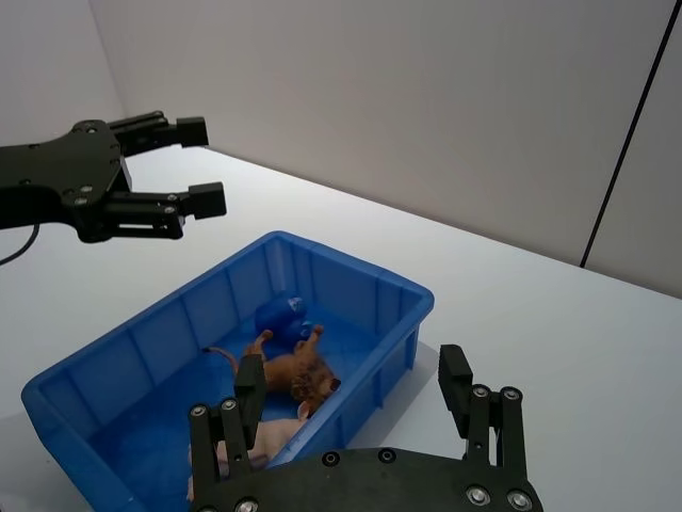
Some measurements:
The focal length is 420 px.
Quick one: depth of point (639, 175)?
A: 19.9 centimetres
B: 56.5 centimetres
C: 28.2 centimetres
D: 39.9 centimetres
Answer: D
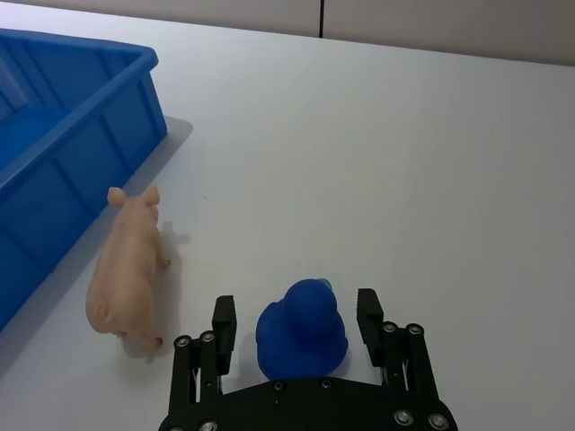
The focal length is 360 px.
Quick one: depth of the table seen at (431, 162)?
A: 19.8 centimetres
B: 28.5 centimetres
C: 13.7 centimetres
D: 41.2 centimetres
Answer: B
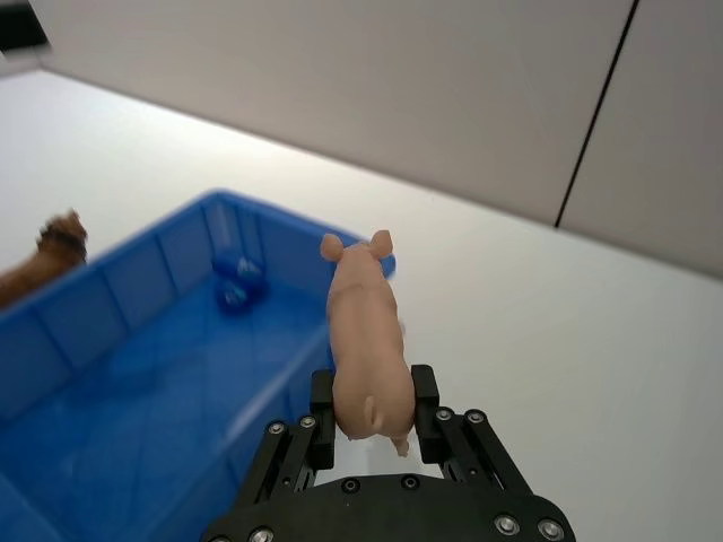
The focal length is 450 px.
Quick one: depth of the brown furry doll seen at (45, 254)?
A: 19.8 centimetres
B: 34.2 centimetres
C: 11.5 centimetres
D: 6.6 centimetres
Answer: B
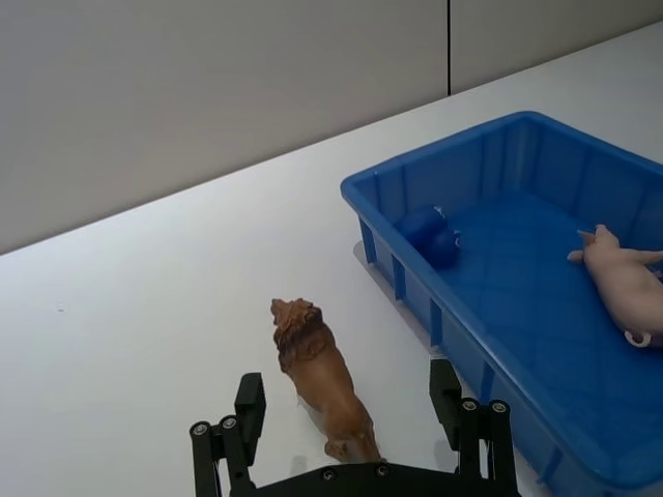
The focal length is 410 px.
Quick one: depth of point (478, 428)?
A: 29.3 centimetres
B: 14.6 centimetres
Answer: B
